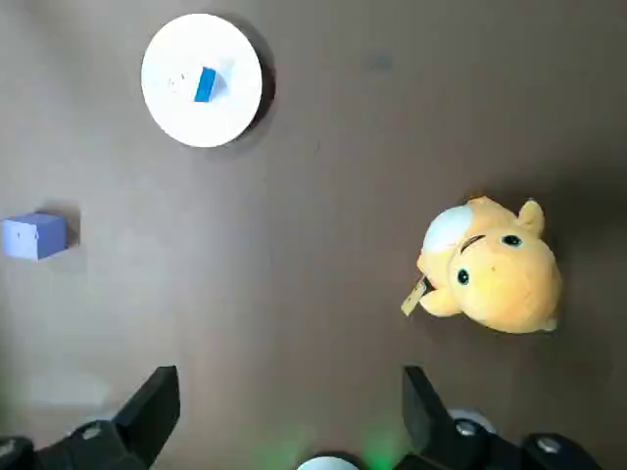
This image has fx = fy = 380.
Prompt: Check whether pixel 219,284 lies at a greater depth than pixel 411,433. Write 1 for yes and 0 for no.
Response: 1

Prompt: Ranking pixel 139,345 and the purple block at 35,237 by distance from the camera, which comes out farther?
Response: pixel 139,345

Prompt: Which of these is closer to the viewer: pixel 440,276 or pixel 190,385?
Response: pixel 440,276

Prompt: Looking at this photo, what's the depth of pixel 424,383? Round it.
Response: 12 centimeters

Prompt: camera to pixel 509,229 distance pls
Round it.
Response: 40 centimeters

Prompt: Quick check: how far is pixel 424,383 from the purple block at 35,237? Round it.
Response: 68 centimeters

